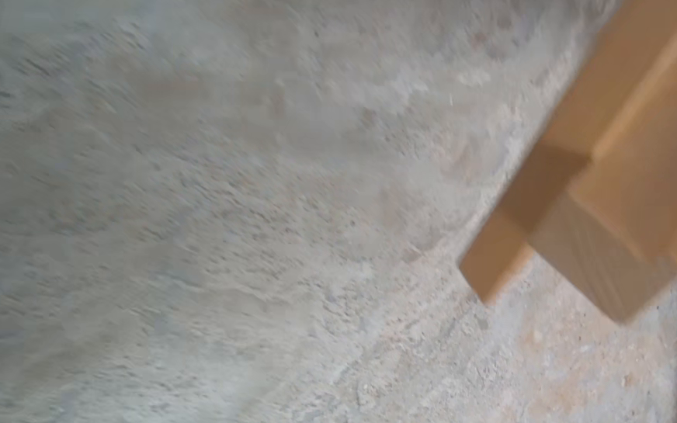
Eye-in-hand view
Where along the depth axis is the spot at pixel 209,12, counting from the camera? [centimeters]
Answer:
It's 18.2cm away.
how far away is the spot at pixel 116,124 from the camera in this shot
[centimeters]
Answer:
Maybe 16.8cm.
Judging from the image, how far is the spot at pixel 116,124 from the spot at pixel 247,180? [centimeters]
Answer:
My estimate is 3.6cm.
